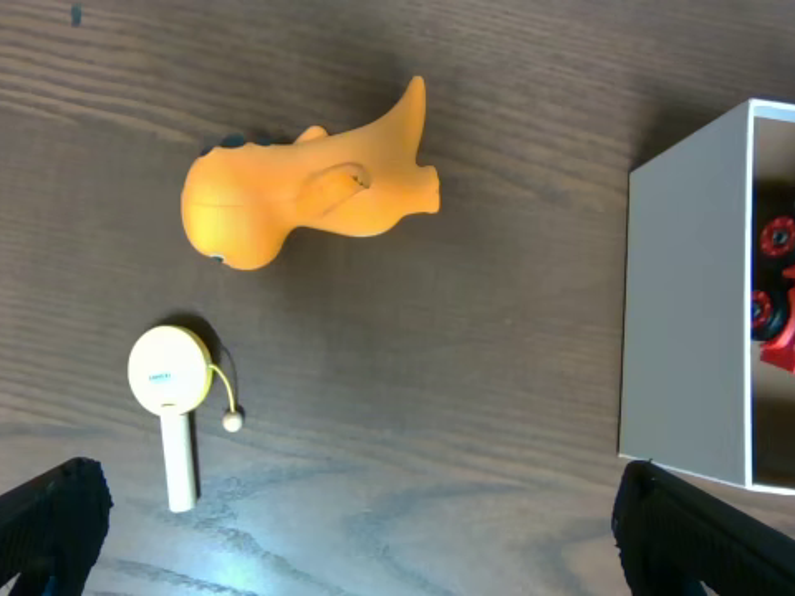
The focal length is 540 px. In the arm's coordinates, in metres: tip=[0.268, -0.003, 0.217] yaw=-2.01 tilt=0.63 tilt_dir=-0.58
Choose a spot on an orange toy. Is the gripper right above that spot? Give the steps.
Orange toy: at (343, 182)
Going straight down, the gripper lands at: (312, 419)
Gap right in the picture ≈ 0.011 m
Gap up in the picture ≈ 0.116 m
Picture right, in the arm's axes = (cos(yaw), sin(yaw)) = (cos(-2.01), sin(-2.01)) = (-0.425, -0.905)
Picture up, in the arm's axes = (-sin(yaw), cos(yaw)) = (0.905, -0.425)
Move = gap right × picture right + gap up × picture up = 0.011 × (-0.425, -0.905) + 0.116 × (0.905, -0.425) = (0.100, -0.059) m
Goal = tip + move = (0.268, -0.003) + (0.100, -0.059) = (0.368, -0.062) m
Length of the move = √(0.100² + (-0.059)²) = 0.116 m
Lined up (within 0.02 m)? 0.116 ≥ 0.02, so no
